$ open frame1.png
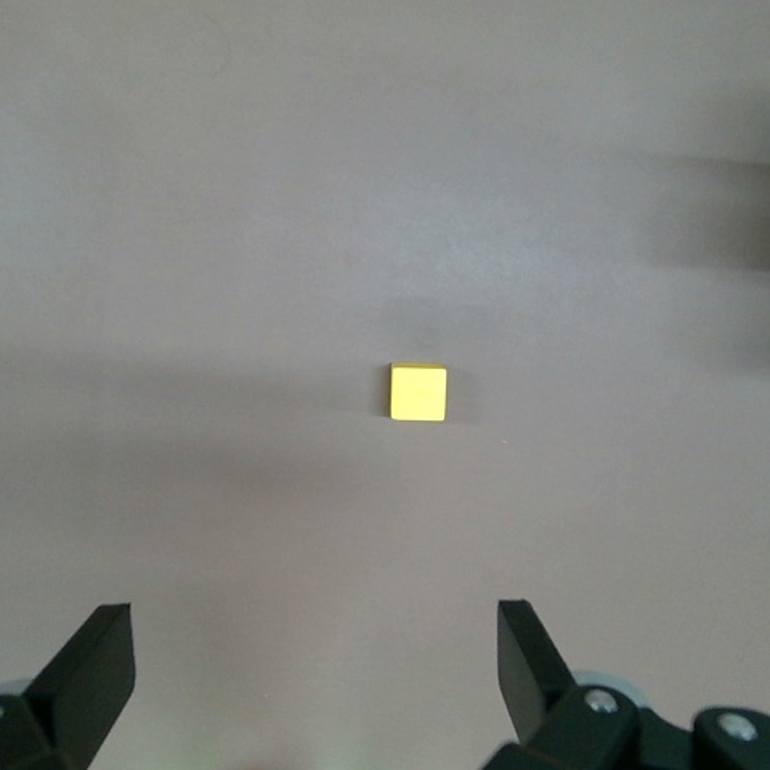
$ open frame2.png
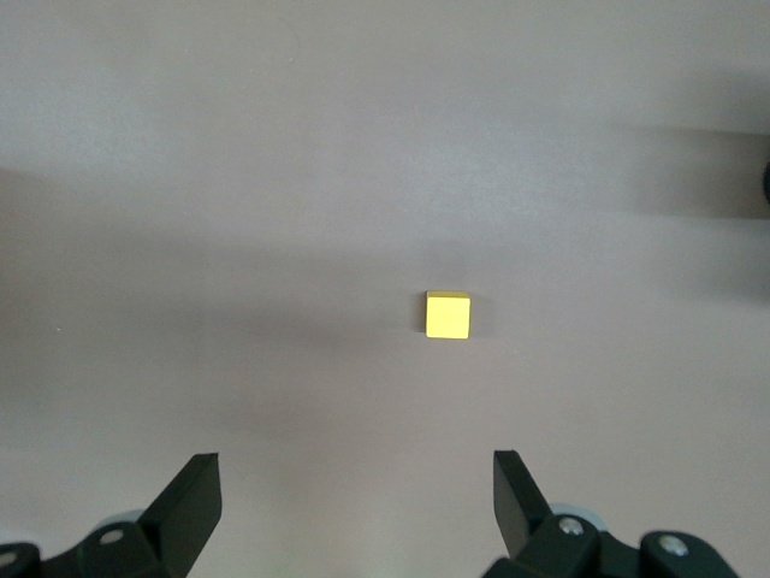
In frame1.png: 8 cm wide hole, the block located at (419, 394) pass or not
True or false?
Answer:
True
